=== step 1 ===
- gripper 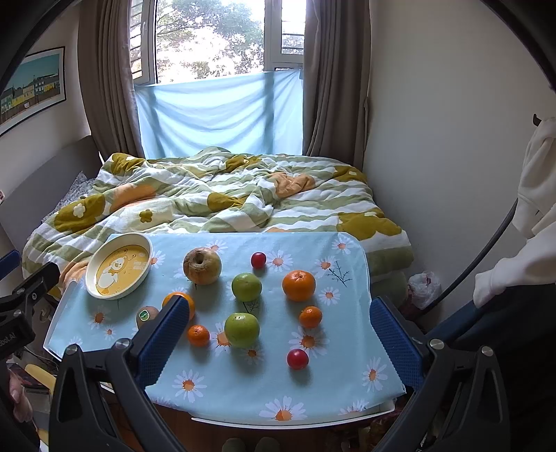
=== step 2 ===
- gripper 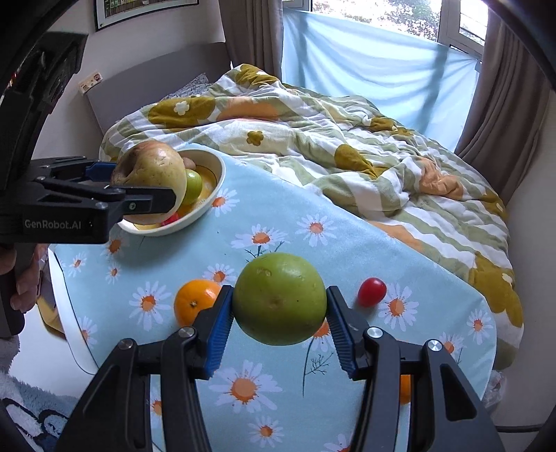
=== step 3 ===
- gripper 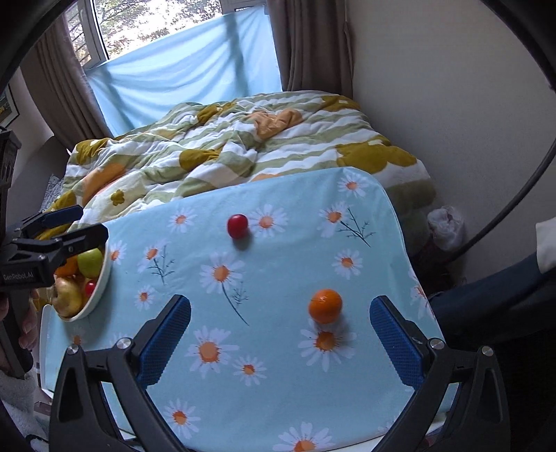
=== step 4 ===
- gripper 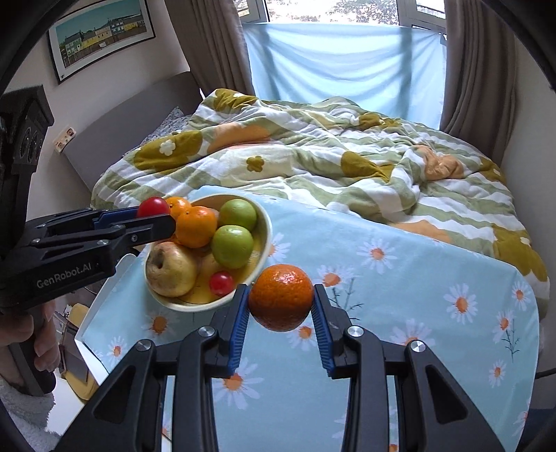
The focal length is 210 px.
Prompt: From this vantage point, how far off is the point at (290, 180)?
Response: 0.676 m

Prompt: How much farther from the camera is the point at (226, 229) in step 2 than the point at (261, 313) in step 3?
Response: 0.050 m

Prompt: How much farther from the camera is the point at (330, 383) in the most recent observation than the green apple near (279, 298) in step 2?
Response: 0.090 m

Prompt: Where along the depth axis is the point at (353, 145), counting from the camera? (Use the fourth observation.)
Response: 0.780 m

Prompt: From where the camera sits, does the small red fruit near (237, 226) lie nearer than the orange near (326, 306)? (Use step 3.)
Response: No

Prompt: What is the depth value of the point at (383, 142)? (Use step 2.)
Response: 0.779 m

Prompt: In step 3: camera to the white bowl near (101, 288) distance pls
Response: 0.247 m

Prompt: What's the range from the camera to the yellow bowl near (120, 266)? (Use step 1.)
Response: 0.405 m

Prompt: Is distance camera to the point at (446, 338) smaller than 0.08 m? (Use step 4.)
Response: No

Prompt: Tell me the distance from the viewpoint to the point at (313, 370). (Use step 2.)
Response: 0.183 m

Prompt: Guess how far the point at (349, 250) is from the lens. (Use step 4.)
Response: 0.281 m

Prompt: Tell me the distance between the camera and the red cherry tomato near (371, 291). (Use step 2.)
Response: 0.209 m

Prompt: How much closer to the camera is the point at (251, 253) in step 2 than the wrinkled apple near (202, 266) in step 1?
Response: 0.093 m

